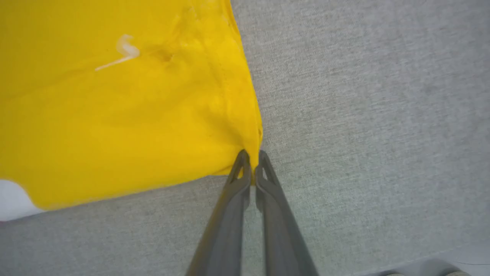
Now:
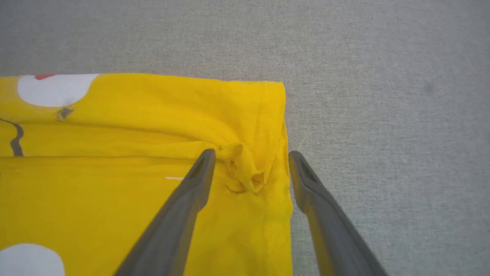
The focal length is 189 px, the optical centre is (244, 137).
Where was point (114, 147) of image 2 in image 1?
[35, 59]
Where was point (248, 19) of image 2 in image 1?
out of view
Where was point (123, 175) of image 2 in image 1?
[54, 88]
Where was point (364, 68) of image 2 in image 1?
out of view
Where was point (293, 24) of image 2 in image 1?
out of view
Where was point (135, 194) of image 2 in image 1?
[72, 102]
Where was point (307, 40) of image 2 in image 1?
out of view
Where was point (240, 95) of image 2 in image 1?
out of view
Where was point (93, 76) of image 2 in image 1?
out of view
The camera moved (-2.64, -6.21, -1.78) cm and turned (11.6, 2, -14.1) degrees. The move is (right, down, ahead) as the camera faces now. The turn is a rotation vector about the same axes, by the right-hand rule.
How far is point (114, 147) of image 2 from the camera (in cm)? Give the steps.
In image 1: (35, 59)
Lens distortion: too large to triangulate
Estimated depth ≈ 13.0 cm
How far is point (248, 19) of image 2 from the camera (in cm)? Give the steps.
In image 1: out of view, so can't triangulate
Estimated depth ≈ 17.6 cm
